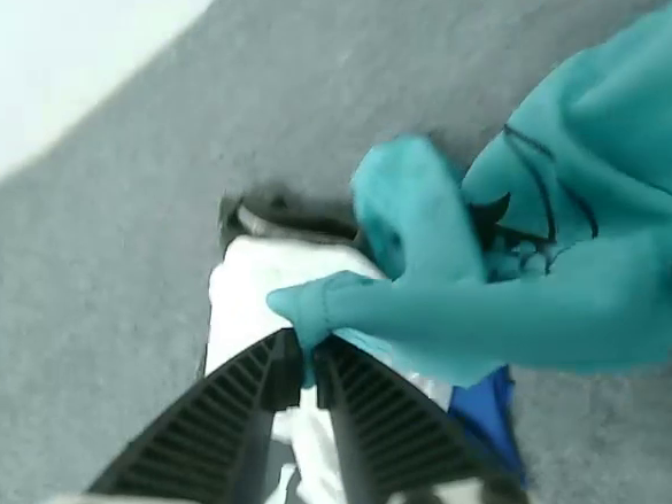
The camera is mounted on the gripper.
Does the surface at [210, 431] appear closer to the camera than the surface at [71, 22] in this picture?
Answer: Yes.
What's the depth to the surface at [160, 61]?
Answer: 44 centimetres.
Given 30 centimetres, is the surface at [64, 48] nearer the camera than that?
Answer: No.
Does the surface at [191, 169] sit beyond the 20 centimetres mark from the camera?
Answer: Yes.
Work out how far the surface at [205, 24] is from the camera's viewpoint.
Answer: 42 centimetres.
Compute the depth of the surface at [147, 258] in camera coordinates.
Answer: 41 centimetres.
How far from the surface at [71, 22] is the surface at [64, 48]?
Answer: 3 centimetres.
